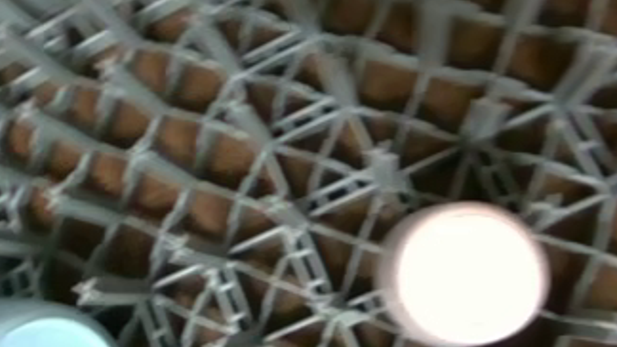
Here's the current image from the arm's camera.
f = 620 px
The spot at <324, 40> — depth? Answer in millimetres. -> 387mm
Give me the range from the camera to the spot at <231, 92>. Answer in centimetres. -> 39cm
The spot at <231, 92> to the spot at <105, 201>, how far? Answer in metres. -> 0.10m
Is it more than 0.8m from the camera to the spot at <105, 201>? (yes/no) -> no
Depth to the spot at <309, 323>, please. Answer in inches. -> 14in
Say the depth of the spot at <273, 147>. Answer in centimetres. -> 38cm
